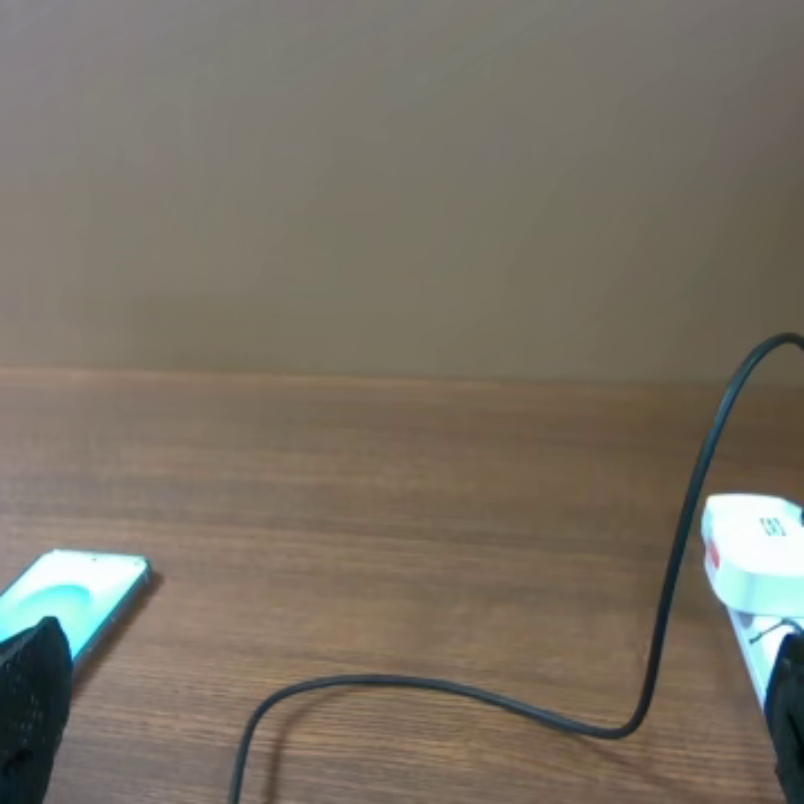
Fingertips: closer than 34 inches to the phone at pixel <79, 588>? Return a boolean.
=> True
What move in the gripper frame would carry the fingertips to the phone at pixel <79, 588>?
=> Left 7.2 inches, down 7.0 inches and forward 9.1 inches
